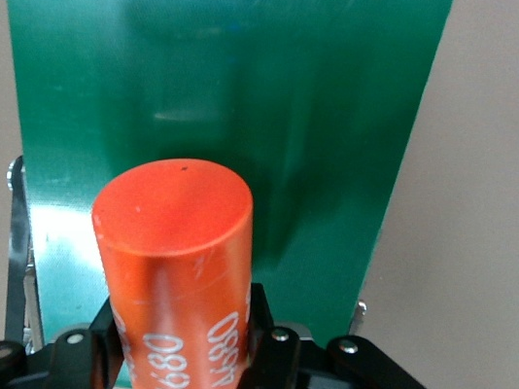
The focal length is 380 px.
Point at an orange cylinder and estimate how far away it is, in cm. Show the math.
Position in the image: (172, 219)
Opposite edges: (105, 274), (250, 274)
Span in the image = 250 - 105 = 145 px
True span ≈ 4.1 cm
Distance = focal length × true span / span in the image = 380 × 4.1 / 145 = 10.7 cm
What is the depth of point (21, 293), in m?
0.197
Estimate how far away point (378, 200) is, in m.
0.150
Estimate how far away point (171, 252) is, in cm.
9.1
